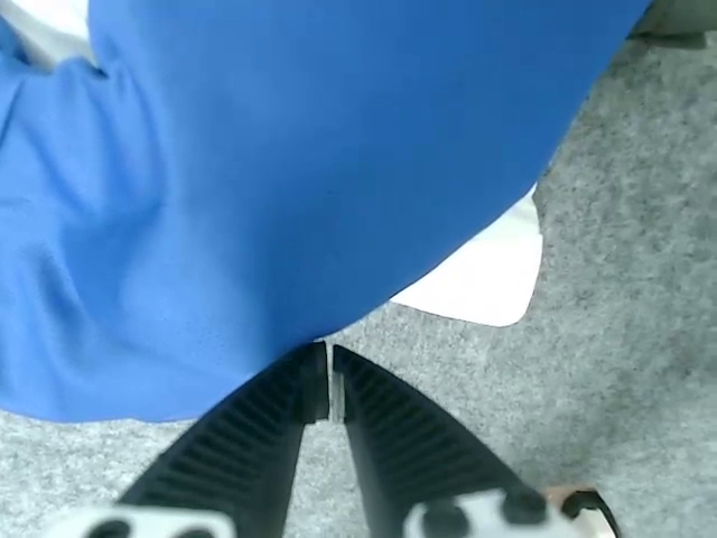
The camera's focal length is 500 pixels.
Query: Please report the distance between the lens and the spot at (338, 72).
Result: 3.7 inches
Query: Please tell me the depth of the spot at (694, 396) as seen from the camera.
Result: 8.8 inches
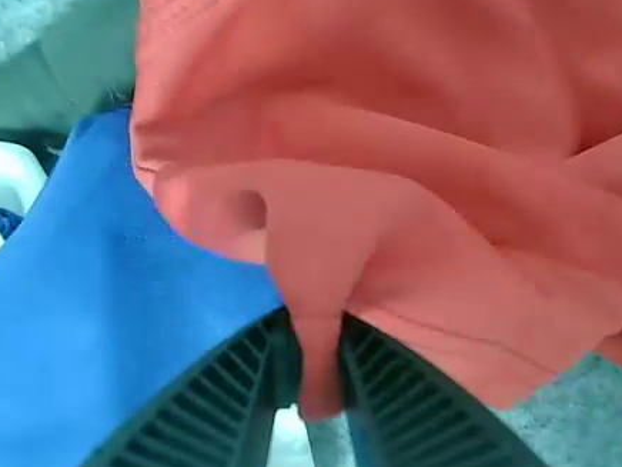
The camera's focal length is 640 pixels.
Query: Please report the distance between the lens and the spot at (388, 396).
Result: 4.1 inches
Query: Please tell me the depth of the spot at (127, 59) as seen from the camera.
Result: 7.7 inches
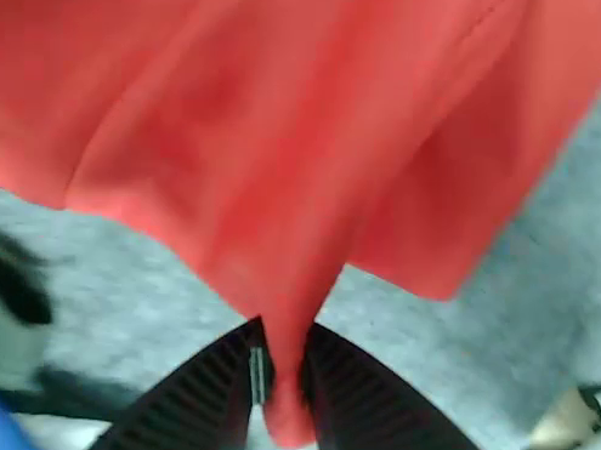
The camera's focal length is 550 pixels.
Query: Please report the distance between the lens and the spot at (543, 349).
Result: 8.3 inches
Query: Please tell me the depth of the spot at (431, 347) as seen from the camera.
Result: 8.0 inches
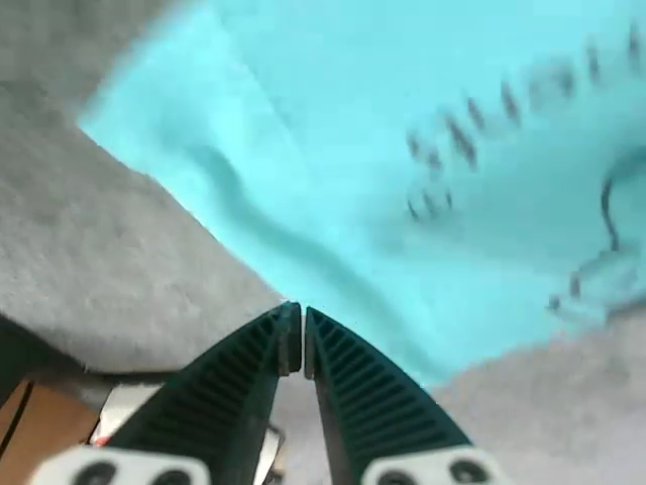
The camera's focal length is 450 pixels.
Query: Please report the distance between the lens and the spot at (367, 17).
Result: 4.9 inches
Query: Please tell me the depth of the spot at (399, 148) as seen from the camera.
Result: 5.8 inches
